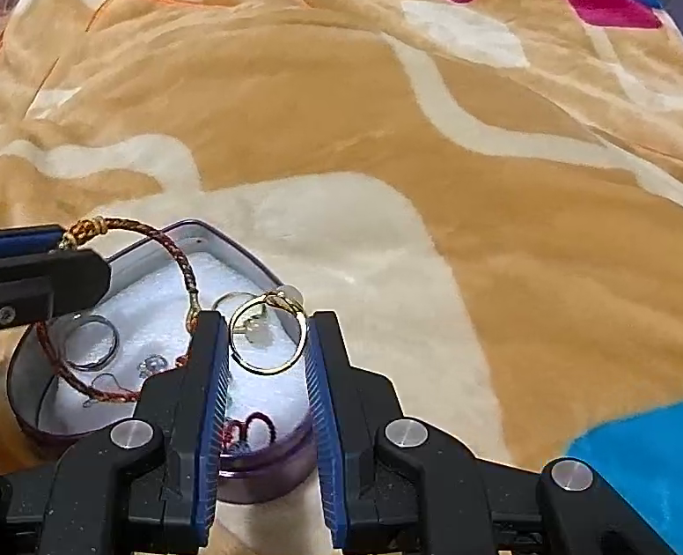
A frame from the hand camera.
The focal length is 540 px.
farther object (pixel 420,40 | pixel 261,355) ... pixel 420,40
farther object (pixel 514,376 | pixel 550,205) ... pixel 550,205
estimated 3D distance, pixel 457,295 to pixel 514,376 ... 4.0 centimeters
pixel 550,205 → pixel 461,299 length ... 6.7 centimeters
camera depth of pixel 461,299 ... 20.8 centimeters
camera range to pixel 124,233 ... 21.7 centimeters
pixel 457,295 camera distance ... 20.9 centimeters
